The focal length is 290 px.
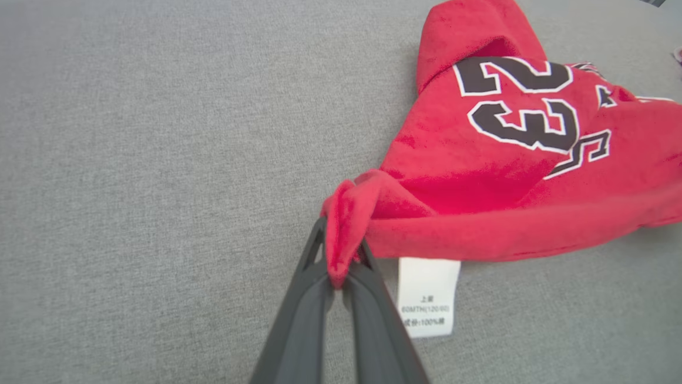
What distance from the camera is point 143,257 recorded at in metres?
0.168

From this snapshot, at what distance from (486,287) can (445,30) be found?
0.192m

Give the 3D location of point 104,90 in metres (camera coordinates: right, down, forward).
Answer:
(-0.180, -0.077, 0.213)

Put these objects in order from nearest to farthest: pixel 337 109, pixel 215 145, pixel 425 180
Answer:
pixel 425 180 → pixel 215 145 → pixel 337 109

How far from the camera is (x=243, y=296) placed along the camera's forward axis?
16.8cm

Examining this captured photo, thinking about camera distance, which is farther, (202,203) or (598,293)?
(598,293)

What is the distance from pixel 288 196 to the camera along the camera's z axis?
0.631 ft

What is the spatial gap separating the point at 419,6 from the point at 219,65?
0.756ft

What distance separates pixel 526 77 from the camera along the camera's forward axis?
0.200 meters

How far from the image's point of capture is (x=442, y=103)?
197 mm

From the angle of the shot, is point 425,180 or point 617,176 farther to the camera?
point 617,176

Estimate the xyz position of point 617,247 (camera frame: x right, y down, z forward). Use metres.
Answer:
(0.220, 0.045, 0.221)

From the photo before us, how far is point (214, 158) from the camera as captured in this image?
0.196 metres

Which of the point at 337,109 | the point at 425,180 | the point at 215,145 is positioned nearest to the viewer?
the point at 425,180

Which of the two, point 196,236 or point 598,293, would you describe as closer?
point 196,236

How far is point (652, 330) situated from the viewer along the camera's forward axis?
0.201 metres

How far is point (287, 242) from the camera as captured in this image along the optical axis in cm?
18.2

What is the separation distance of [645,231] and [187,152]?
370 mm

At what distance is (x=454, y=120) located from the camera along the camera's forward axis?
7.48 inches

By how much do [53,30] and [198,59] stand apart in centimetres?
14.4

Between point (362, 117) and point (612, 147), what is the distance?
196 mm

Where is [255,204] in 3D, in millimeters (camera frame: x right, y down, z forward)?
(-55, 9, 187)

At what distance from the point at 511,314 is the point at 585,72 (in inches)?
7.35
